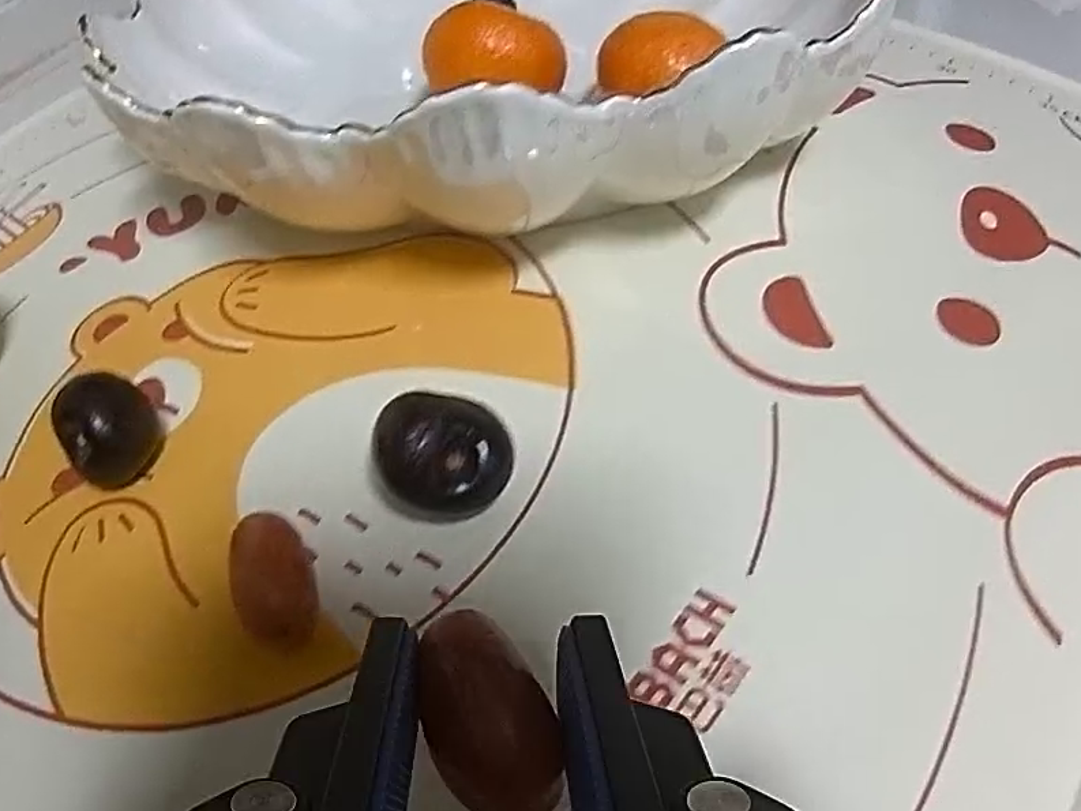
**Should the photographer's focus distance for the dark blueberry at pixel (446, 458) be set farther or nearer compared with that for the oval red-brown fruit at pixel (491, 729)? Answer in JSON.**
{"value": "farther"}

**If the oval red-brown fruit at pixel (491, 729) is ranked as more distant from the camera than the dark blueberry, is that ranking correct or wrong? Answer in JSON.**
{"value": "wrong"}

